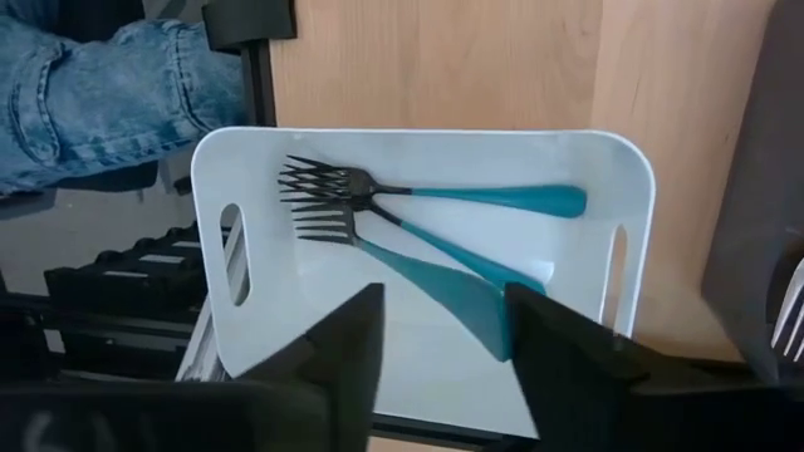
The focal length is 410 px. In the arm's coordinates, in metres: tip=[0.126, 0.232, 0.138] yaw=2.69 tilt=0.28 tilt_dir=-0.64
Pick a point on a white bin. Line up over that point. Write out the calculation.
White bin: at (628, 162)
Spot straight below the gripper: (489, 191)
Error right in the image ≈ 0.055 m
Error up in the image ≈ 0.029 m
Image right, in the arm's axes = (cos(yaw), sin(yaw)) = (cos(2.69), sin(2.69)) = (-0.900, 0.436)
Image up, in the arm's axes = (-sin(yaw), cos(yaw)) = (-0.436, -0.900)
Move = error right × image right + error up × image up = 0.055 × (-0.900, 0.436) + 0.029 × (-0.436, -0.900) = (-0.062, -0.002) m
Target = tip + move = (0.126, 0.232) + (-0.062, -0.002) = (0.064, 0.230) m
Distance to move = √((-0.062)² + (-0.002)²) = 0.062 m
Lined up before moving (within 0.02 m)? 0.062 ≥ 0.02, so no
